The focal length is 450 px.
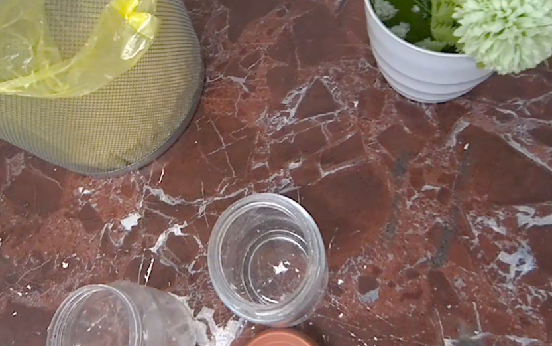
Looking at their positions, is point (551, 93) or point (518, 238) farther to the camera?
point (551, 93)

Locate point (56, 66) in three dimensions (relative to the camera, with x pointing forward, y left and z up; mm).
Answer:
(265, 141, 64)

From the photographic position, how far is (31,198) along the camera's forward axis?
47.5 centimetres

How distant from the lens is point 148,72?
36.1cm

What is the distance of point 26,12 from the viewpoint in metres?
0.22

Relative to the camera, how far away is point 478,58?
306 mm

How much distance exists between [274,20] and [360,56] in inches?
4.12

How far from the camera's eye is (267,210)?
348 mm

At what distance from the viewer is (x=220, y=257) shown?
331 millimetres

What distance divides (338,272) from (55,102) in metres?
0.27

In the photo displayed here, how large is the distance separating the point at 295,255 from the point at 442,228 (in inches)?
5.01

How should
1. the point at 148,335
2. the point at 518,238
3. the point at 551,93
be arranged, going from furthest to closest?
the point at 551,93 → the point at 518,238 → the point at 148,335

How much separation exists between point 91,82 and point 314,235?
0.18m

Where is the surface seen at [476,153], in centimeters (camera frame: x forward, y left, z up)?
(42.9, -17.5, 2.0)

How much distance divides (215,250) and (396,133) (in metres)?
0.21

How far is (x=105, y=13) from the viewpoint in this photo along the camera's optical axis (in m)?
0.27

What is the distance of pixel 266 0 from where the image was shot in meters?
0.51

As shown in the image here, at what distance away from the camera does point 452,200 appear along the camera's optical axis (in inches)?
16.55

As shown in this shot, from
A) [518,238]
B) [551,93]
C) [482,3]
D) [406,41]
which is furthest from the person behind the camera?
[551,93]

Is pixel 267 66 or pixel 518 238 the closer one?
pixel 518 238

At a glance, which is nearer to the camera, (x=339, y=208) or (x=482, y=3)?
(x=482, y=3)

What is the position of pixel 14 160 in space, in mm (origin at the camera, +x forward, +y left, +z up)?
(493, 308, 14)

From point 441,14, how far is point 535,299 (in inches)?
8.66
